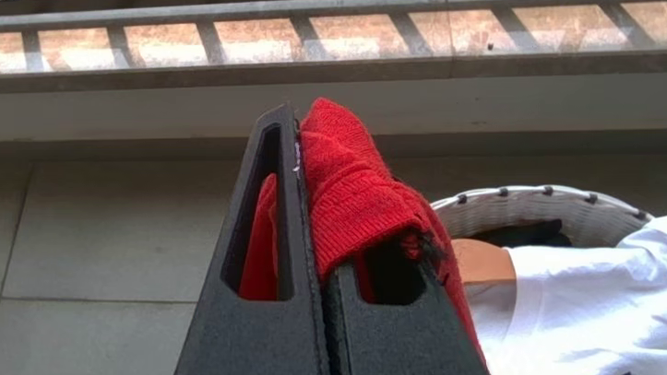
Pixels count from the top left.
Is pixel 136,174 located more distant from the camera compared to pixel 472,87?
A) Yes
B) No
A

Who's farther from the camera here, pixel 349,53 or pixel 150,169?
A) pixel 349,53
B) pixel 150,169
B

Pixel 518,107 — depth?
A) 86 centimeters
B) 46 centimeters
C) 13 centimeters
D) 24 centimeters
A

Please give distance of pixel 25,250 from pixel 150,169.
A) 48 centimeters
B) 25 centimeters
C) 92 centimeters
B

How far into the scene is pixel 25,250, counting from the camera?
A) 194 centimeters
B) 46 centimeters
C) 94 centimeters
C

Has pixel 444,191 got more than 200 centimeters of space between it and the camera?
A) Yes
B) No
B

How far is pixel 472,87 from pixel 136,174?
A) 56 centimeters
B) 99 centimeters
C) 32 centimeters
A

Straight-line distance, pixel 518,107 to pixel 349,53?
A) 125 centimeters
B) 58 centimeters
C) 26 centimeters
C

